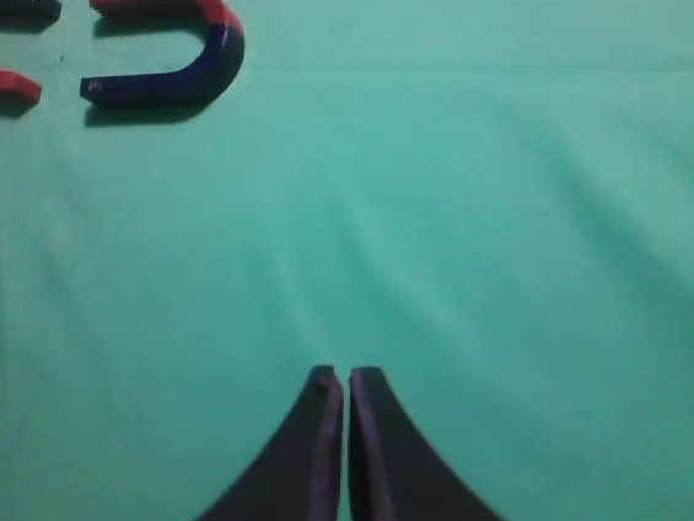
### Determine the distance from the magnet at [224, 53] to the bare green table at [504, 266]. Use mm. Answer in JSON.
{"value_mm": 173}

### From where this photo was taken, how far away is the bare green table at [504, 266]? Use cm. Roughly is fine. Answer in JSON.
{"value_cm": 28}

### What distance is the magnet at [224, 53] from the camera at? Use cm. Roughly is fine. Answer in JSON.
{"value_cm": 30}

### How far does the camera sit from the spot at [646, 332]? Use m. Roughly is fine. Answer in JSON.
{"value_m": 0.26}

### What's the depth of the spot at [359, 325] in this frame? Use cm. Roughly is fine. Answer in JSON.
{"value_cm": 29}

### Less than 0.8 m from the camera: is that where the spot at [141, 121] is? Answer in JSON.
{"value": true}

